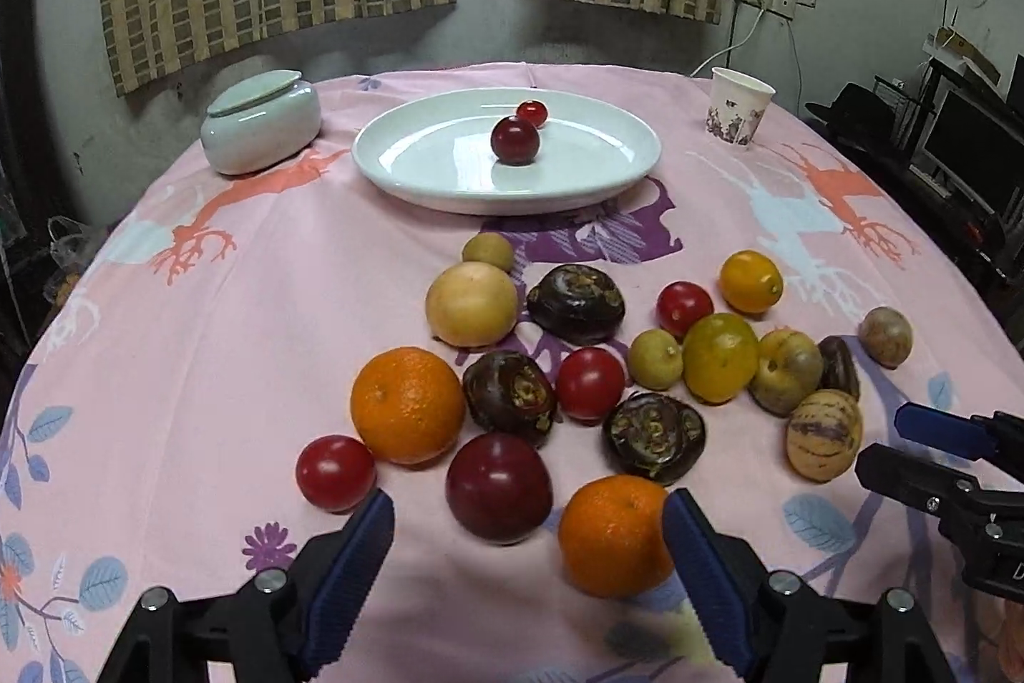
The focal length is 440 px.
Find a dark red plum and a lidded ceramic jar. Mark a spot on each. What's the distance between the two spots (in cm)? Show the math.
Dark red plum: at (499, 487), depth ≈ 14.3 cm
Lidded ceramic jar: at (261, 120), depth ≈ 31.3 cm
Difference across the image ≈ 37.3 cm
Depth difference = 31.3 - 14.3 = 17.0 cm
Distance = sqrt(difference across the image^2 + depth difference^2) = sqrt(37.3^2 + 17.0^2) = 41.0 cm
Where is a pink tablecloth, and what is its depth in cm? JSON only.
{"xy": [189, 367], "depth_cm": 20.0}
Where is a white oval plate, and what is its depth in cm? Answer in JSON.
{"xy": [597, 167], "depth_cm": 33.4}
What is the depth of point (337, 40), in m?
0.755
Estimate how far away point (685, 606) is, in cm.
14.4
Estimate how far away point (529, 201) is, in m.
0.257
